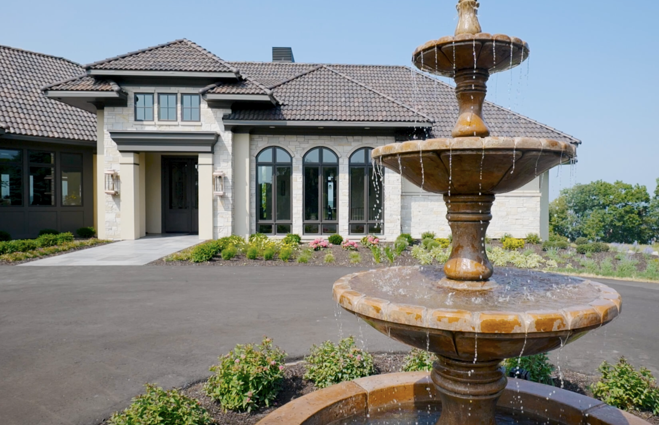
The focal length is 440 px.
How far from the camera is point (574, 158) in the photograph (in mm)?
3035

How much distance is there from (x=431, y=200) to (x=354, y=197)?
3.07m

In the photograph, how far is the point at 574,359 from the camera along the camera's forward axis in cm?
533

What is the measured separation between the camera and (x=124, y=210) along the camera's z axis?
1625 centimetres

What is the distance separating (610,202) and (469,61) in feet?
168

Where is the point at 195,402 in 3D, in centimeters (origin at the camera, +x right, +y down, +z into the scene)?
(-106, 151, 347)

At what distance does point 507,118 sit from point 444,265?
17009 millimetres

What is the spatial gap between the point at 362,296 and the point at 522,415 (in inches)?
80.5

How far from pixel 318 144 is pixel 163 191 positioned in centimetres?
703

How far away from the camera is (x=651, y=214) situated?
4266 cm

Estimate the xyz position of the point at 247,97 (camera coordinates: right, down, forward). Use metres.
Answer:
(-2.90, -4.08, 15.56)

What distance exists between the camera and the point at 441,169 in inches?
114

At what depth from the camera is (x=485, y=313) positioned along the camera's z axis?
2381 millimetres

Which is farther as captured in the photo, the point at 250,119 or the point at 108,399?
the point at 250,119

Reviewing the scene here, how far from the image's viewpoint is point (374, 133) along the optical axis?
1680 cm

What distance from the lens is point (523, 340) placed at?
8.00ft

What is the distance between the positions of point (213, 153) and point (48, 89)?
19.7 feet

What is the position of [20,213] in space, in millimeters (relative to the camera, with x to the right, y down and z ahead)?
(-12261, 26, 17375)

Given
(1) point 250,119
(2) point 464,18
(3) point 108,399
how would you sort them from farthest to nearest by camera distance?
(1) point 250,119 > (3) point 108,399 > (2) point 464,18

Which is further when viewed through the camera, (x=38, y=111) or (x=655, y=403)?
(x=38, y=111)

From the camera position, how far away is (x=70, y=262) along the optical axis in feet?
39.0

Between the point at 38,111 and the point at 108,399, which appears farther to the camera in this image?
the point at 38,111

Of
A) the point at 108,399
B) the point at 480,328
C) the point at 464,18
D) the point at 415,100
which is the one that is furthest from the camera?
the point at 415,100
